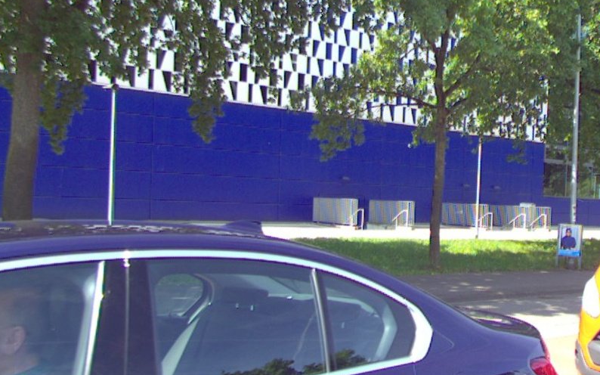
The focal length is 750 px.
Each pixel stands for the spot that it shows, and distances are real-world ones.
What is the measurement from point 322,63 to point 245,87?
527 cm

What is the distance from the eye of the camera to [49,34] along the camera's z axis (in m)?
12.8

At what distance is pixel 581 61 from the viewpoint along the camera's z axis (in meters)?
18.7

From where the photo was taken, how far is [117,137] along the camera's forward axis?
2866 centimetres

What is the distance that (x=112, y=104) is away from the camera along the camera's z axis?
28541 millimetres

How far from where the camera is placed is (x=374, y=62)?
2071 cm

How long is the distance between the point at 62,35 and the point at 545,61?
11.4 metres

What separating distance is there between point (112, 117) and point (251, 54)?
1376cm

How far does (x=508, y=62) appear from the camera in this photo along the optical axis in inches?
731

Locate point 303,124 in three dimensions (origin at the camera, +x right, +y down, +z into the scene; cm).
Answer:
(23, -264, 3315)

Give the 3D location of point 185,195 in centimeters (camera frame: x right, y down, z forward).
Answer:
(-438, 31, 3015)

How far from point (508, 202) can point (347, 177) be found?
11.6m

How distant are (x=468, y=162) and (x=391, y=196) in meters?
5.61

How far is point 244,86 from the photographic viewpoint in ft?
103

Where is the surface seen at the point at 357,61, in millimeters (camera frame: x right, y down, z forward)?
(1573, -3228, 20147)

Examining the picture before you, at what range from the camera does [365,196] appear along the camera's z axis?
3516cm

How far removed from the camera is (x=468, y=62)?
1810cm
